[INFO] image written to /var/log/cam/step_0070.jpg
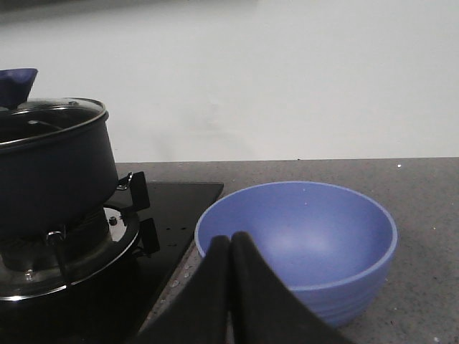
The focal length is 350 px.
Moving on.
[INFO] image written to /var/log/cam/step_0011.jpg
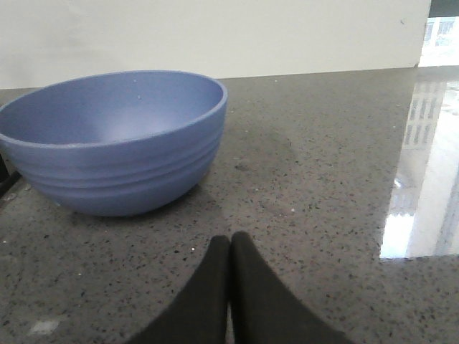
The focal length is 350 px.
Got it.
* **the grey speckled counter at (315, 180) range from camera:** 27.5 cm
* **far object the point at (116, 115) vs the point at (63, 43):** the point at (63, 43)
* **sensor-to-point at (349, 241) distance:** 21.4 cm
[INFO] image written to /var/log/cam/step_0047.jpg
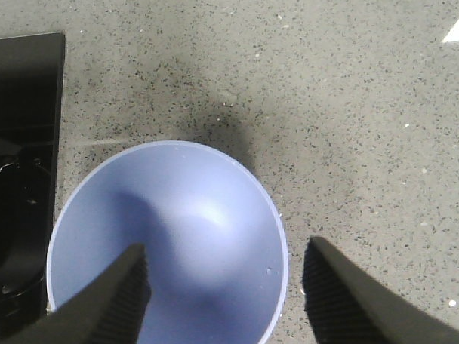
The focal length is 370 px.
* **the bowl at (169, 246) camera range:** 29.1 cm
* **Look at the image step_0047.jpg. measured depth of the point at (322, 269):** 9.8 cm
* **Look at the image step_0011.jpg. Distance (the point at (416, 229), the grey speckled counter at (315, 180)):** 7.9 cm
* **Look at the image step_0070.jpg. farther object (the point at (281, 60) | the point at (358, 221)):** the point at (281, 60)
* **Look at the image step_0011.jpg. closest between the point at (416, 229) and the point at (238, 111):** the point at (416, 229)
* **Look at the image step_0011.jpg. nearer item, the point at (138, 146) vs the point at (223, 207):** the point at (138, 146)
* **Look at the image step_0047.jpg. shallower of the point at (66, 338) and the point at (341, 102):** the point at (66, 338)
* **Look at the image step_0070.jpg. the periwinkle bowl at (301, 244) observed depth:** 33.9 cm
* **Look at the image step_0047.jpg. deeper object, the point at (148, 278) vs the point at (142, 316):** the point at (148, 278)
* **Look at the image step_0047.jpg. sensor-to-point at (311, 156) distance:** 30.0 cm
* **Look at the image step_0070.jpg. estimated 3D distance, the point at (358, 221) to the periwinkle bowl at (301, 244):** 6.5 cm
